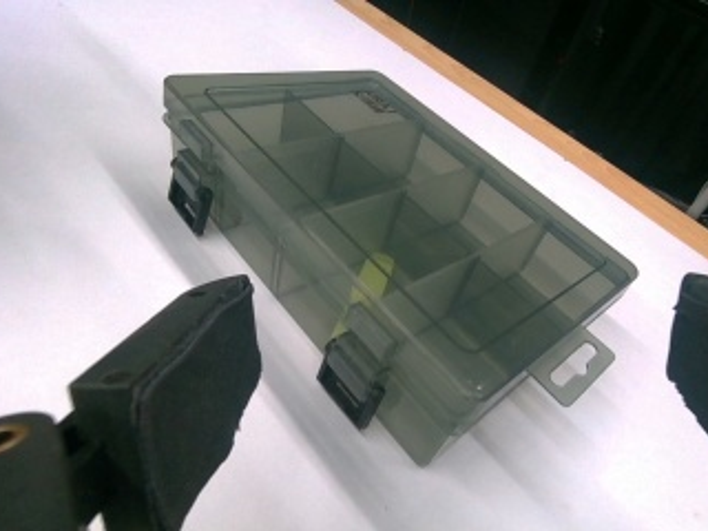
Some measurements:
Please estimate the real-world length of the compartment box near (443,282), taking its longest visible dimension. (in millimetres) 213 mm.
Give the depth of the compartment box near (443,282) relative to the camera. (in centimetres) 19.5 cm.
